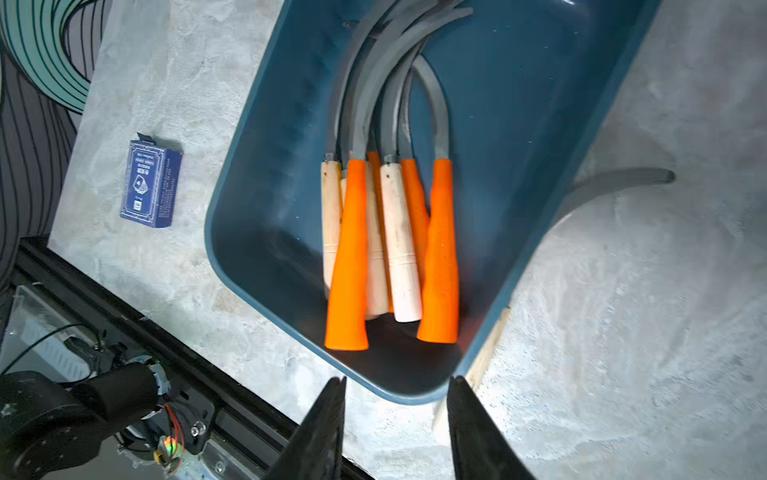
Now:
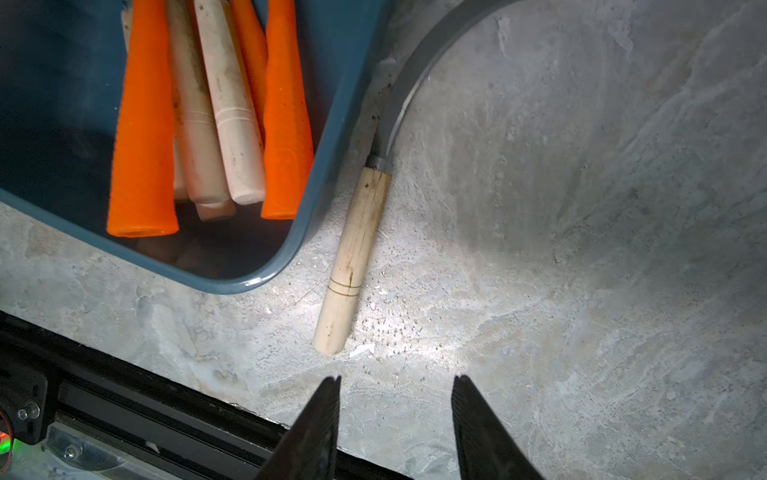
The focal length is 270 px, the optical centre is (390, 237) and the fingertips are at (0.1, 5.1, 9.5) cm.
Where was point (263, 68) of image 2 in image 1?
[425, 222]
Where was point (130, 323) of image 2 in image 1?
[279, 376]
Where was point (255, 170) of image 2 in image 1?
[416, 302]
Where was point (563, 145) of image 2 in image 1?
[669, 307]
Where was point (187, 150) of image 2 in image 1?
[368, 280]
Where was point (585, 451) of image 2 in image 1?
out of view
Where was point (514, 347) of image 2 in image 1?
[607, 471]
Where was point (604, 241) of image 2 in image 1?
[704, 396]
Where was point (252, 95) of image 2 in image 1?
[414, 240]
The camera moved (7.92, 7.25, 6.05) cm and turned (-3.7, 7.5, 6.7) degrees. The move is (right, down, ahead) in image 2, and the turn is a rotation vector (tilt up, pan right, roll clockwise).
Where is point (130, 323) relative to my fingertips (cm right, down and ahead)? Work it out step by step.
Match in image 1: (279, 376)
Lens distortion: small
Corrected for the turn = (279, 376) rotated by (3.7, -7.5, -6.7) degrees = (257, 376)
Shift in x = 257 - 130 = 127 px
Pixels from centre = 257 - 390 = -133 px
Depth = (focal length × move right - pixels from centre × move ahead) / shift = (270 × 7.92 - (-133) × 6.05) / 127 = (2138.4 - (-804.65)) / 127 = 2943.05 / 127 = 23.2 cm
Right of the camera ≈ -22.5 cm
Down from the camera ≈ 6.9 cm
Offset = (right, down, depth) - fingertips = (-22.5, 6.9, 23.2) - (0.1, 5.1, 9.5) = (-22.6, 1.8, 13.7) cm
Between the fingers? no
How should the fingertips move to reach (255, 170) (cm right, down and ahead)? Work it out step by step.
Match in image 1: (416, 302)
Lens distortion: small
Corrected for the turn = (416, 302) rotated by (3.7, -7.5, -6.7) degrees = (387, 282)
Shift in x = 387 - 255 = 132 px
Pixels from centre = 387 - 390 = -3 px
Depth = (focal length × move right - pixels from centre × move ahead) / shift = (270 × 7.92 - (-3) × 6.05) / 132 = (2138.4 - (-18.15)) / 132 = 2156.55 / 132 = 16.3 cm
Right of the camera ≈ -8.2 cm
Down from the camera ≈ -3.8 cm
Offset = (right, down, depth) - fingertips = (-8.2, -3.8, 16.3) - (0.1, 5.1, 9.5) = (-8.3, -8.9, 6.8) cm
Between the fingers? no
